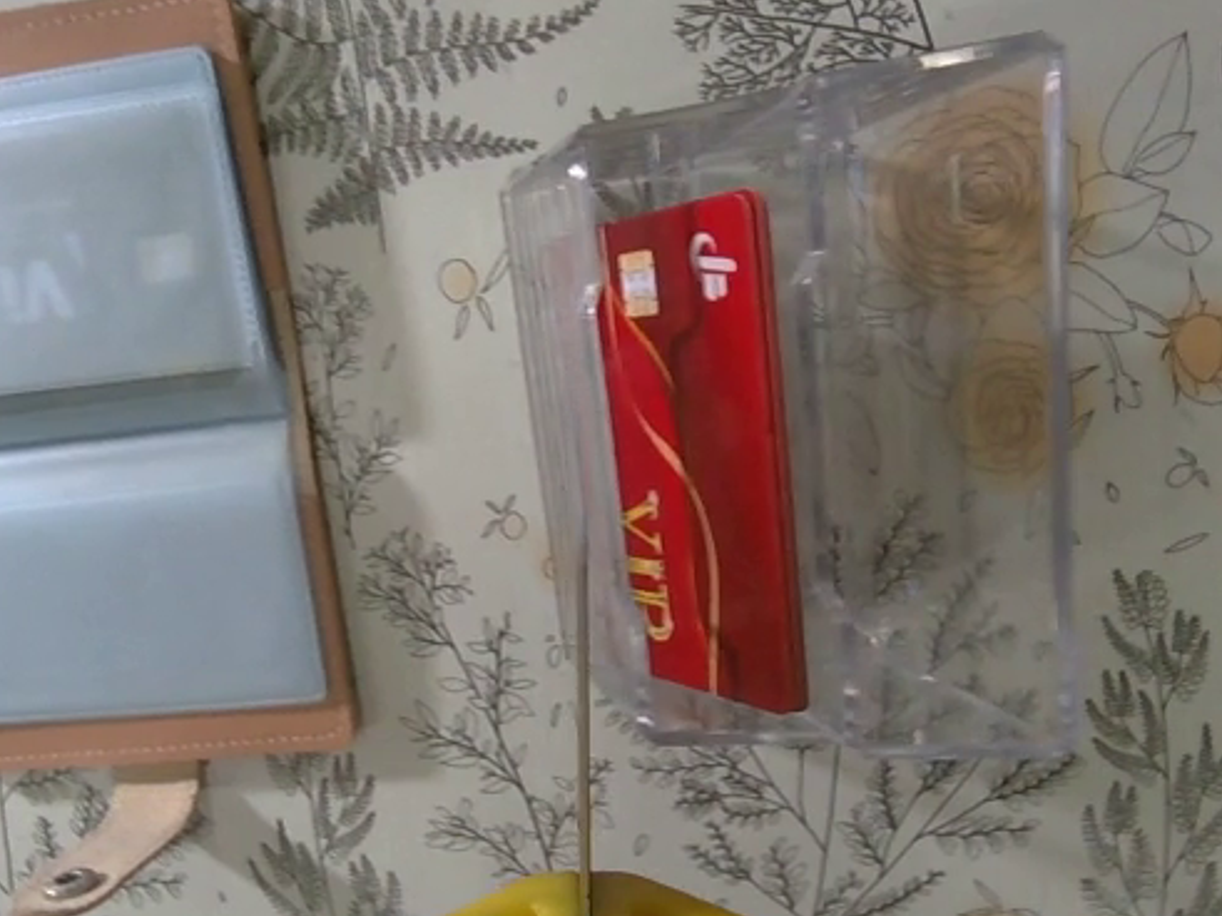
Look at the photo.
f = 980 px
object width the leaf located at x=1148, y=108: 0.5 in
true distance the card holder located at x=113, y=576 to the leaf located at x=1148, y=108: 9.0 in
